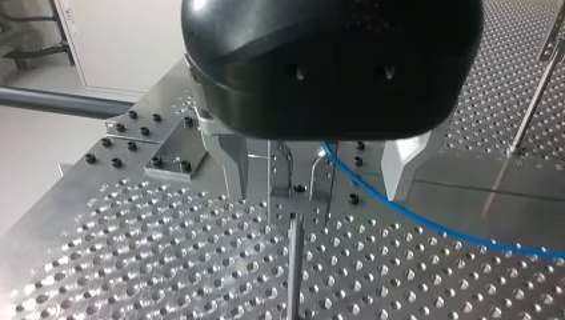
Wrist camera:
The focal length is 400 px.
i need the depth for the point at (151, 210)
Reply in plain English. -> Relative to the camera, the point at (151, 210) sits at a depth of 366mm.
What's the camera depth reading for the point at (515, 290)? Reply in plain English. -> In this image, the depth of the point at (515, 290) is roughly 307mm.
Say which is nearer to the lens: the point at (101, 58) or the point at (156, 263). Reply in plain English. -> In the comparison between the point at (101, 58) and the point at (156, 263), the closer to the camera is the point at (156, 263).
So how far is the point at (151, 210) from the point at (345, 263)? Reply in plain English. -> As the crow flies, the point at (151, 210) to the point at (345, 263) is 179mm.
